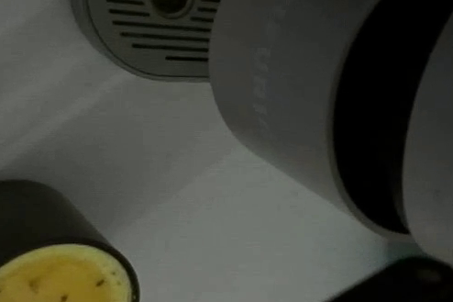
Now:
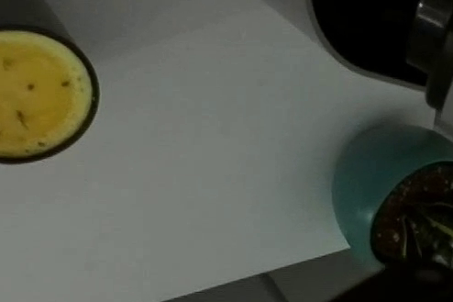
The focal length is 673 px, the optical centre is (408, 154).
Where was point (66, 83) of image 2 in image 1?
[100, 281]
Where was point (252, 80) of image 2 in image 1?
[284, 195]
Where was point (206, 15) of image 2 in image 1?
[222, 146]
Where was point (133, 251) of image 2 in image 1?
out of view
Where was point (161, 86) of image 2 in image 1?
[194, 232]
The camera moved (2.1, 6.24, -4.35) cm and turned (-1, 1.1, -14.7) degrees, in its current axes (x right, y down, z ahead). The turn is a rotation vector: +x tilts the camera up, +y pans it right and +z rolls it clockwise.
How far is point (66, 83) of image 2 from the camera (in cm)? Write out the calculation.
In image 1: (100, 281)
Lens distortion: small
With the camera's turn undone = (100, 281) rotated by (1, -1.1, 14.7) degrees = (64, 186)
Shift in y = 186 - 83 = 103 px
Pixels from centre = 186 - 154 = 32 px
Depth = (focal length · move down - pixels from centre · move ahead) / shift = (673 · 6.24 - 32 · (-4.35)) / 103 = (4199.52 - (-139.2)) / 103 = 4338.72 / 103 = 42.1 cm
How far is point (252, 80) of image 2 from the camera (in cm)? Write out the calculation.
In image 1: (284, 195)
Lens distortion: small
With the camera's turn undone = (284, 195) rotated by (1, -1.1, 14.7) degrees = (266, 149)
Shift in y = 149 - 80 = 69 px
Pixels from centre = 149 - 154 = -5 px
Depth = (focal length · move down - pixels from centre · move ahead) / shift = (673 · 6.24 - (-5) · (-4.35)) / 69 = (4199.52 - 21.75) / 69 = 4177.77 / 69 = 60.5 cm
